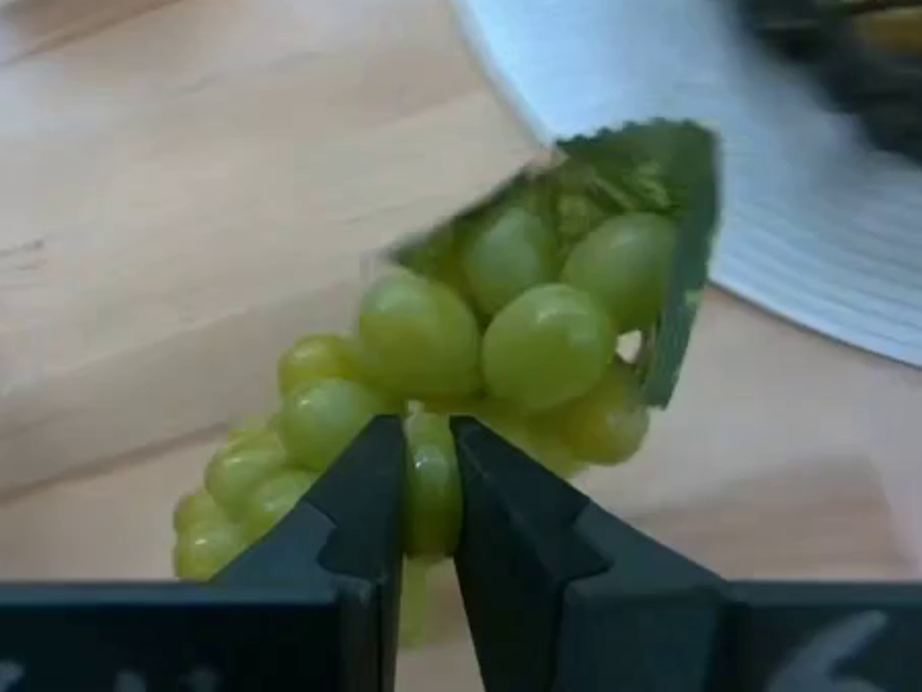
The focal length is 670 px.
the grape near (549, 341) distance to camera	98 mm
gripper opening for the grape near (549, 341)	21 mm
